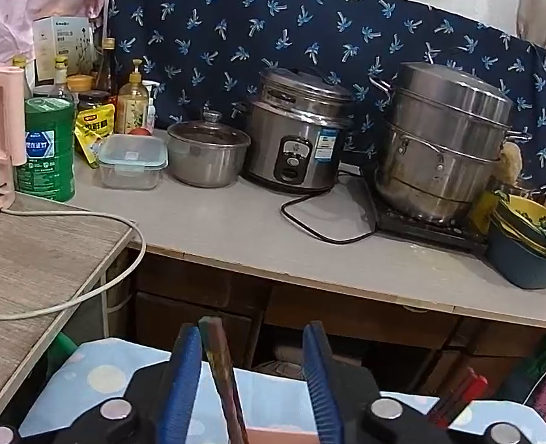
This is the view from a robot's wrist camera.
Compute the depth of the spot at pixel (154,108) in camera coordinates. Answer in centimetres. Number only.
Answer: 108
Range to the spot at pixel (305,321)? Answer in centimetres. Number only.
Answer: 80
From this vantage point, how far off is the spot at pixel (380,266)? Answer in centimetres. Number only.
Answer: 72
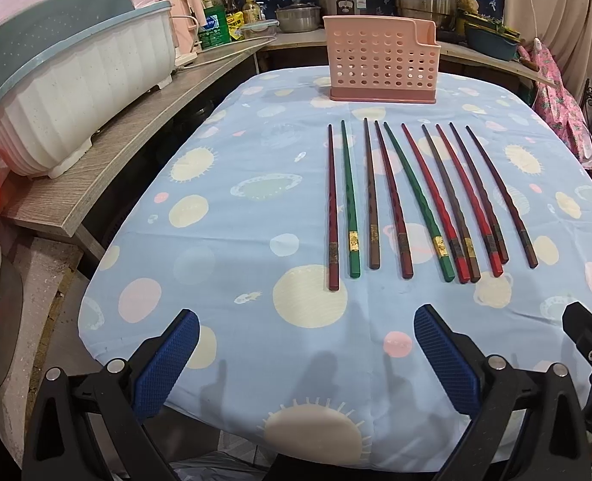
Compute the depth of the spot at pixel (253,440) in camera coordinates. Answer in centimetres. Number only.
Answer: 13
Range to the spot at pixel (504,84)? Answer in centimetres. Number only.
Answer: 63
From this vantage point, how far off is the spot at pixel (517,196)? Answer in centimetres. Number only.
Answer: 21
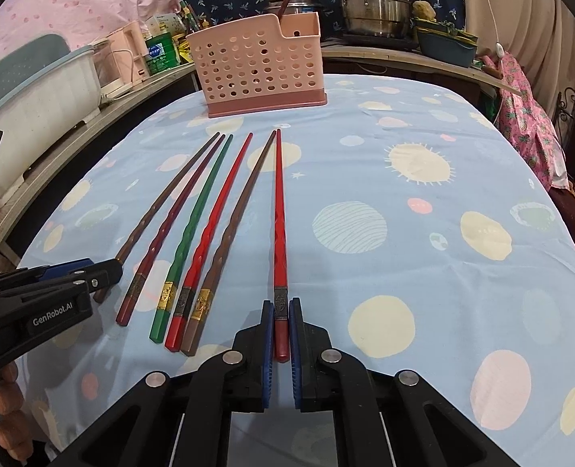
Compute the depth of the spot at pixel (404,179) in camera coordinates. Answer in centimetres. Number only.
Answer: 19
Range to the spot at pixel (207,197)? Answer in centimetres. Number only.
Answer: 20
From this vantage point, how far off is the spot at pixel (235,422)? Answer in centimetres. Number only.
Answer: 9
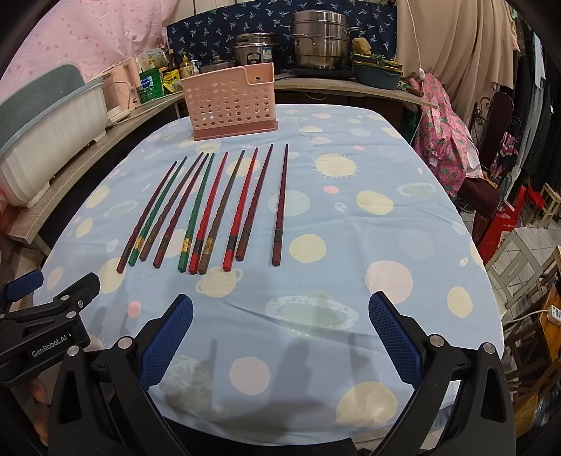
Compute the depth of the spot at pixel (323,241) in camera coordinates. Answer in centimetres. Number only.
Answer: 21
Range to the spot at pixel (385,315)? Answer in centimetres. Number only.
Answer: 9
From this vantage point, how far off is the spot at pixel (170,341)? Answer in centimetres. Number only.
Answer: 8
